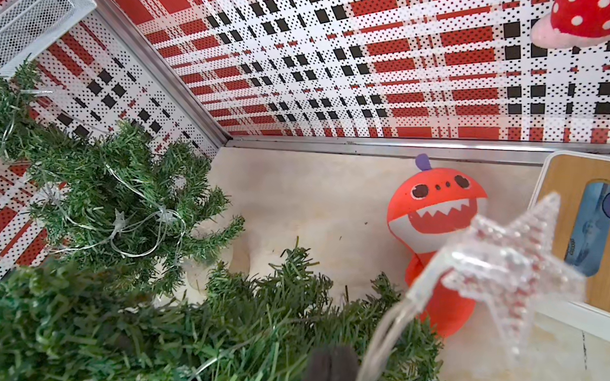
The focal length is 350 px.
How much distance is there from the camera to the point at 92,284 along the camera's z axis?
16.6 cm

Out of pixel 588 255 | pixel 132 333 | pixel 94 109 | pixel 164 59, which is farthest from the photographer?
pixel 164 59

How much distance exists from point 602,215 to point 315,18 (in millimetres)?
449

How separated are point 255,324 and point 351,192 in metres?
0.429

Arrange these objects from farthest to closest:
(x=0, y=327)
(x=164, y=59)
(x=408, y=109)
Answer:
(x=164, y=59)
(x=408, y=109)
(x=0, y=327)

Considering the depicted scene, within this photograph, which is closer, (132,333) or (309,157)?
(132,333)

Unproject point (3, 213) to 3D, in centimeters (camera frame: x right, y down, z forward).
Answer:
(-50.9, 3.6, 62.4)

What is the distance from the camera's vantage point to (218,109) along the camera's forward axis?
86.7 cm

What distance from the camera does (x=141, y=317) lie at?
181 millimetres

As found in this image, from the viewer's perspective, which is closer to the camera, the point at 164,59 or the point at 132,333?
the point at 132,333

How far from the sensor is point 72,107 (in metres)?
0.687

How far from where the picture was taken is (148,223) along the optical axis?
1.518 ft

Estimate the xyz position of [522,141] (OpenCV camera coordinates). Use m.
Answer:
(0.349, -0.073, 0.527)

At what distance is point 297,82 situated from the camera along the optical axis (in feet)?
2.206

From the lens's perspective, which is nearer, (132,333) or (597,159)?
(132,333)

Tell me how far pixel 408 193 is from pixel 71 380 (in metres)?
0.381

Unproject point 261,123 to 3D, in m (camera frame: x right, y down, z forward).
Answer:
(-0.100, -0.153, 0.843)

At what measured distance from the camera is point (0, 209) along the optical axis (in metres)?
0.621

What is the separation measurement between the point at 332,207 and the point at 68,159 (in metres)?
0.383

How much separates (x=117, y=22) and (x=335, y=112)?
0.469 m

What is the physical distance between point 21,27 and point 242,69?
34.5cm

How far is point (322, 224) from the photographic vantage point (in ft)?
1.977

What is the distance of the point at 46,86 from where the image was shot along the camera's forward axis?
65.2 centimetres
